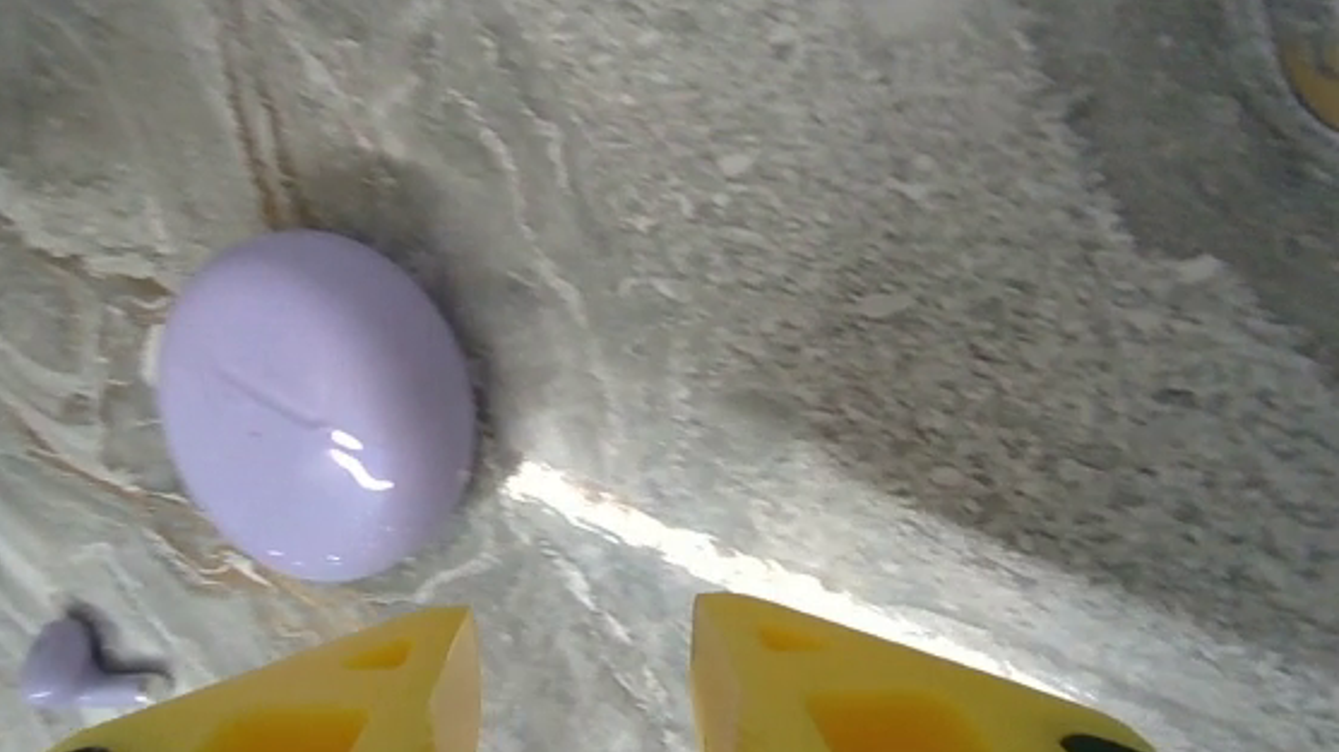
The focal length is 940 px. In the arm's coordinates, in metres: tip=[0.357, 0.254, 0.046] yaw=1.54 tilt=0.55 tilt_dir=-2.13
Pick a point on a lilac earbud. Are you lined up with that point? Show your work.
Lilac earbud: pixel (66, 671)
Where the gripper would land: (695, 522)
Offset right in the image ~ -0.128 m
Offset up in the image ~ -0.052 m
Image right, in the arm's axes = (cos(yaw), sin(yaw)) = (cos(1.54), sin(1.54)) = (0.031, 1.000)
Image up, in the arm's axes = (-sin(yaw), cos(yaw)) = (-1.000, 0.031)
Move = offset right * image right + offset up * image up = -0.128 * (0.031, 1.000) + (-0.052) * (-1.000, 0.031) = (0.048, -0.130) m
Goal = tip + move = (0.357, 0.254) + (0.048, -0.130) = (0.405, 0.124) m
Distance to move = sqrt(0.048**2 + (-0.130)**2) = 0.139 m
Lined up (within 0.02 m)? 0.139 >= 0.02, so no
